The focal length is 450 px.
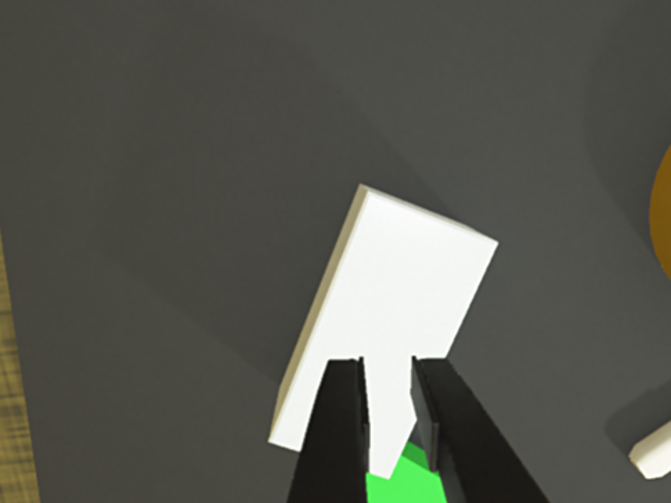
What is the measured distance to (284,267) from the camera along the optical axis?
0.197 metres

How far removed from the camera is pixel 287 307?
20.1 cm

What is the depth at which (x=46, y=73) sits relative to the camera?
17.9cm

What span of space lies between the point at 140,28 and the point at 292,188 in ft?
0.273

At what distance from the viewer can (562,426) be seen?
21.5 cm

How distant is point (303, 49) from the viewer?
0.178 metres

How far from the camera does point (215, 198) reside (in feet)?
0.624

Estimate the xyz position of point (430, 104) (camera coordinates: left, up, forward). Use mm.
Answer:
(-39, 60, 183)

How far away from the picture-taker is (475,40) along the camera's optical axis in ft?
0.585

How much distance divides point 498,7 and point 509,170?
2.52 inches

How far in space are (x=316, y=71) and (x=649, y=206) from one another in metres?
0.155

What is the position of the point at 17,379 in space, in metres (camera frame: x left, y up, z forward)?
(0.142, -0.057, 0.208)

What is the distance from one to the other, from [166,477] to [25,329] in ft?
0.304

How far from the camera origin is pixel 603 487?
0.223 m

